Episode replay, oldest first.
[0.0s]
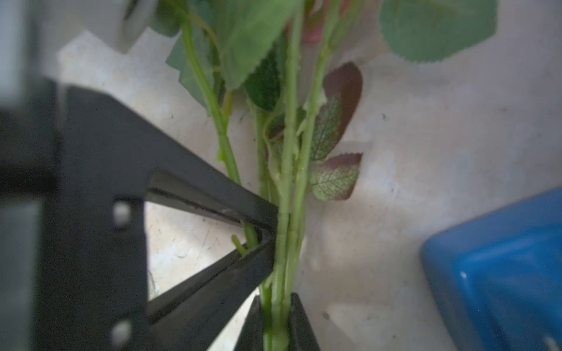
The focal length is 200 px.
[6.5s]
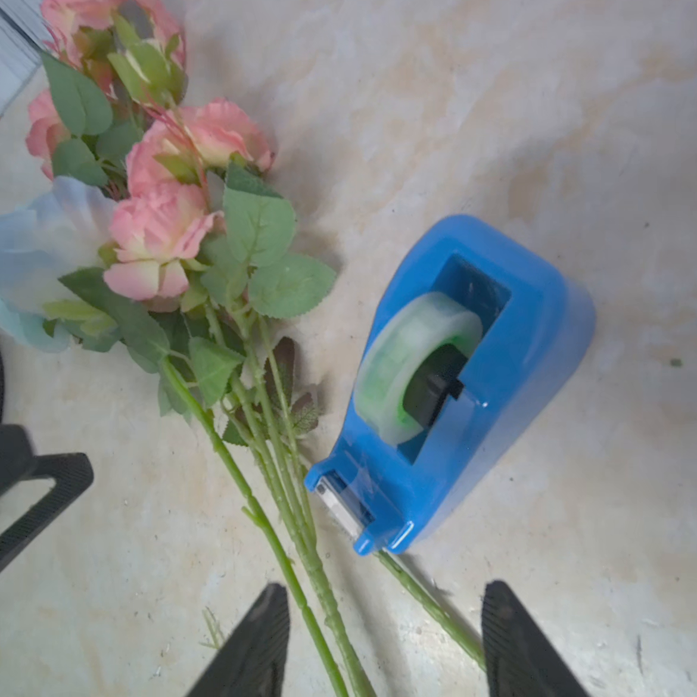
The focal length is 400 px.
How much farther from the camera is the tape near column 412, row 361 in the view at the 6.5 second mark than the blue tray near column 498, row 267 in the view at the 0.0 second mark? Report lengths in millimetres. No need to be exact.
64 millimetres
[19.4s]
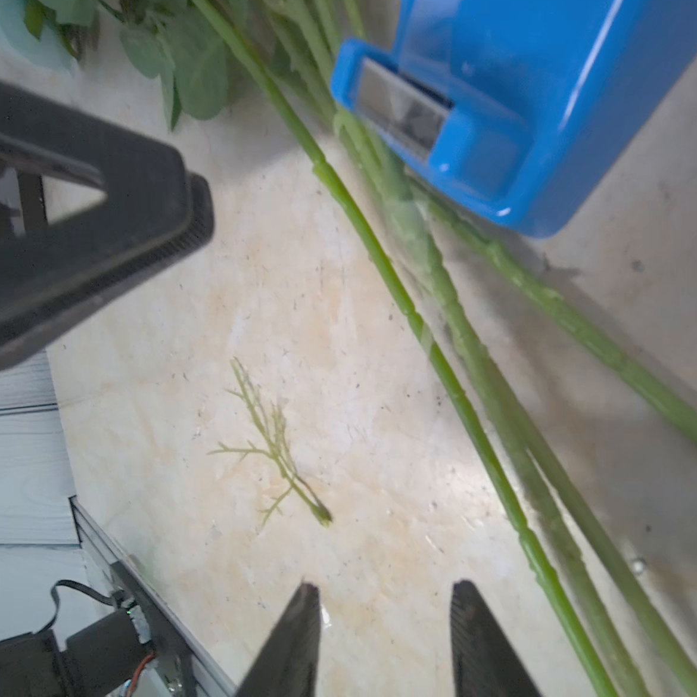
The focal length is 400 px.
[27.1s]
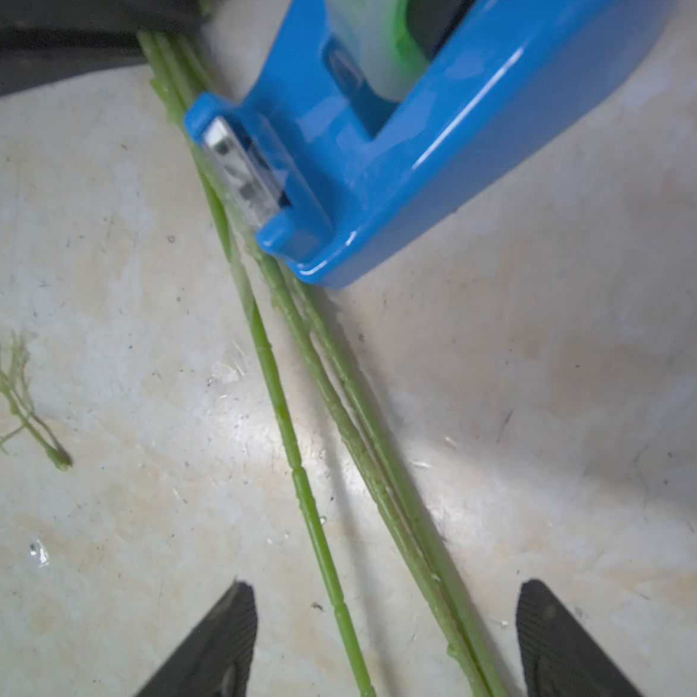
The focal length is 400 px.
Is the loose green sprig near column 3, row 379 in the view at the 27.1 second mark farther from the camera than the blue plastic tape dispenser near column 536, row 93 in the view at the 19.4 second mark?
Yes
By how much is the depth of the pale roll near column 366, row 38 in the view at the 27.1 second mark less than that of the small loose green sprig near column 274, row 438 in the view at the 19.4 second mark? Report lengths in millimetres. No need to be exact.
128 millimetres
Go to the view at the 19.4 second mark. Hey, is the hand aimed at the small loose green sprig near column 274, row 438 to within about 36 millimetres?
No
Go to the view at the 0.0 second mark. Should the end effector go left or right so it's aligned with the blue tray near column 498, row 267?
Right
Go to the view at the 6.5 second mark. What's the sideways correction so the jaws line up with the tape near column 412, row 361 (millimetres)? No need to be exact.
6 millimetres to the right
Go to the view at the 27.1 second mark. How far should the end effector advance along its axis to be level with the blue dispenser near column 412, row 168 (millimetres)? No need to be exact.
Roughly 36 millimetres
